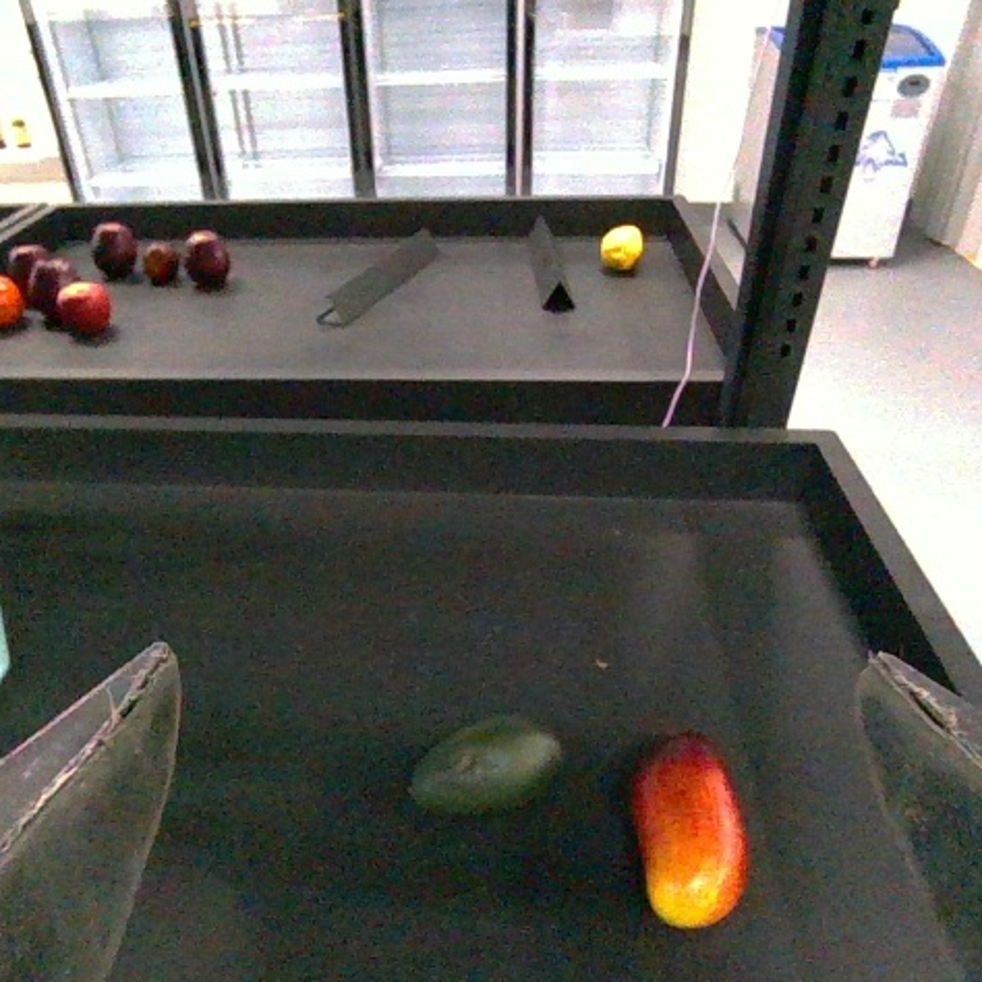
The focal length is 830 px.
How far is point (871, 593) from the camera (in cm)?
65.2
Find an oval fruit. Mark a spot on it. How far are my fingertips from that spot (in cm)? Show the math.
Where the fingertips would meet: pixel (514, 680), depth ≈ 10.0 cm
Oval fruit: pixel (690, 829), depth ≈ 45.8 cm
Forward = object depth − fingertip depth = 45.8 − 10.0 = 35.8 cm
Right of the fingertips ≈ 12.7 cm
Down from the fingertips ≈ 16.5 cm
Distance = √(forward² + right² + down²) = √(35.8² + 12.7² + 16.5²) = 41.4 cm
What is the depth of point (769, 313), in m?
0.747
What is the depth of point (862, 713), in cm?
10.1
